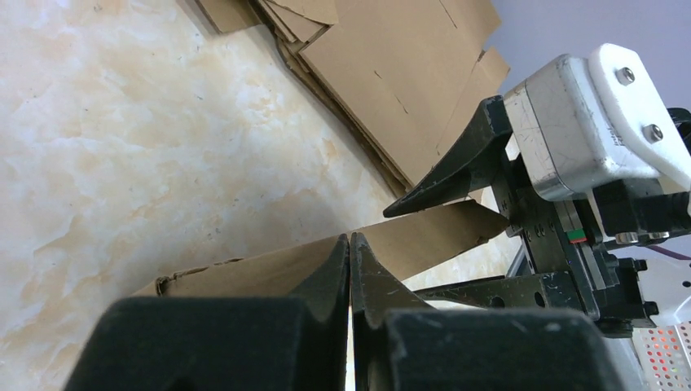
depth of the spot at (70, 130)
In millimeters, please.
212
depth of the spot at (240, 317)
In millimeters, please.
33
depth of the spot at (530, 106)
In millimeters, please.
129
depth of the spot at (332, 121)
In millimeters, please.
357
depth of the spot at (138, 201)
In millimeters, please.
226
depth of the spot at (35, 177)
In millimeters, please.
196
